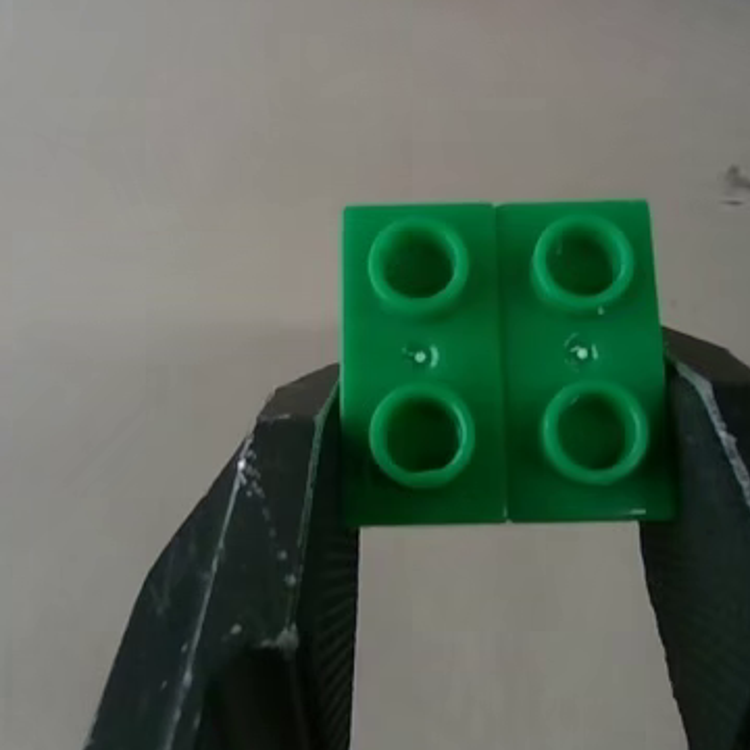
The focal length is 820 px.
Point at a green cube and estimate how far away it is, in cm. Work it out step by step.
Position in the image: (503, 384)
Endpoints: (341, 366), (660, 360)
Span in pixels = √((660 - 341)² + (366 - 360)²) = 319 px
Actual span ≈ 3.2 cm
Distance from the camera = focal length × actual span / span in pixels = 820 × 3.2 / 319 = 8.2 cm
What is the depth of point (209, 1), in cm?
18.5
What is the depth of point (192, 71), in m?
0.176
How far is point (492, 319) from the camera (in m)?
0.084
